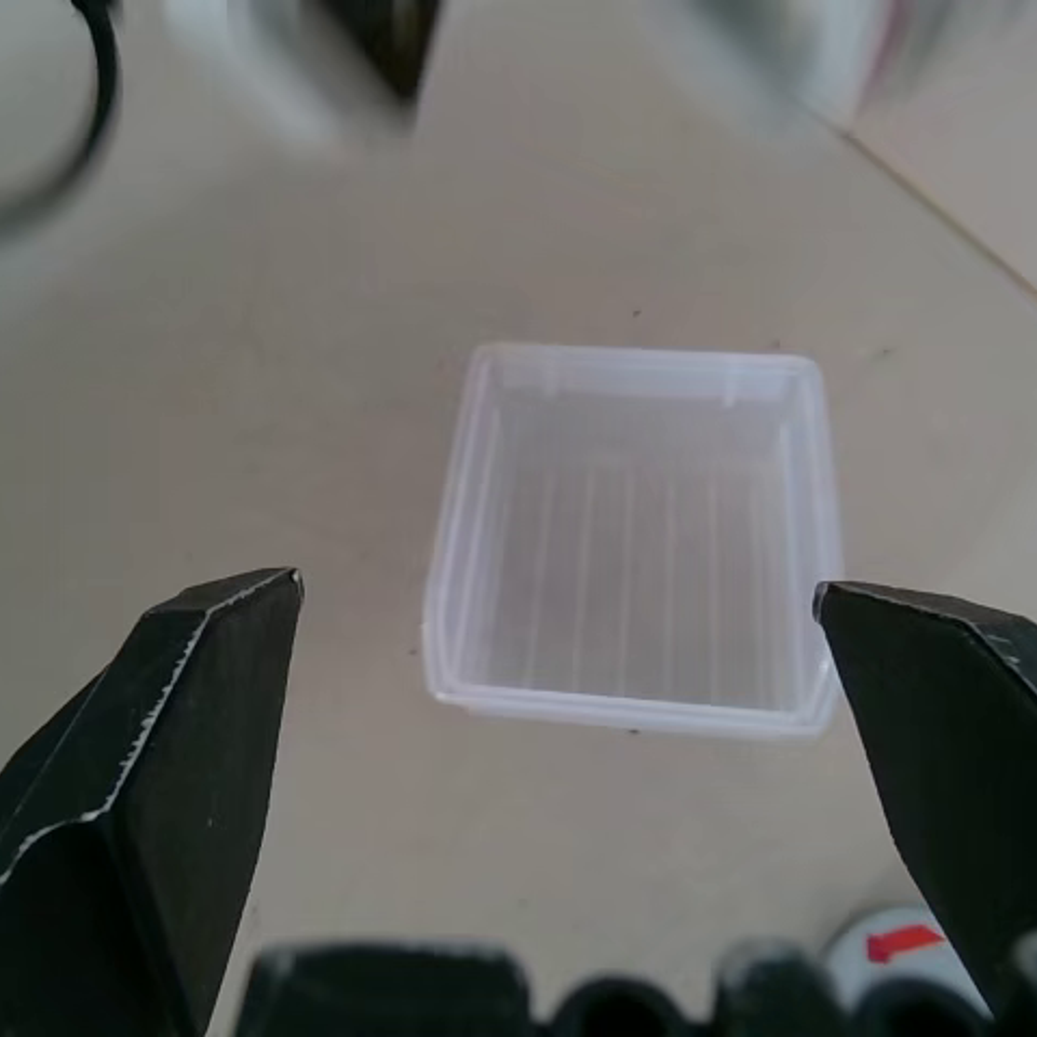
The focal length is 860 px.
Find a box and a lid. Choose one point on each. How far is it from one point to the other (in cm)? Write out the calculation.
Box: pixel (638, 536), depth ≈ 26.7 cm
Lid: pixel (884, 943), depth ≈ 20.5 cm
Gap across the image ≈ 10.9 cm
Depth gap = 26.7 - 20.5 = 6.2 cm
Distance = √(gap across the image² + depth gap²) = √(10.9² + 6.2²) = 12.5 cm
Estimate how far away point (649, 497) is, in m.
0.274
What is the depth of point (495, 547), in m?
0.270
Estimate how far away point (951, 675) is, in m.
0.077
